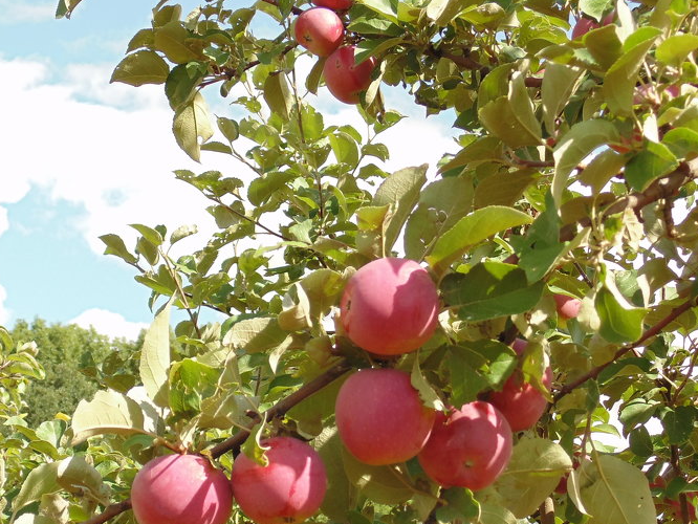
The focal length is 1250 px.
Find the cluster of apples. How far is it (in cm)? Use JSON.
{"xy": [393, 398], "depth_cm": 81.6}
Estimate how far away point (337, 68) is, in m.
1.351
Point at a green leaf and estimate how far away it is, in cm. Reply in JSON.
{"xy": [617, 502], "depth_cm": 96.2}
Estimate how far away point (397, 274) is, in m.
0.813
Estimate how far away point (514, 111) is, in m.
0.928
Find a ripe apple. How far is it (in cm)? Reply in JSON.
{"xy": [181, 499], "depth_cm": 87.5}
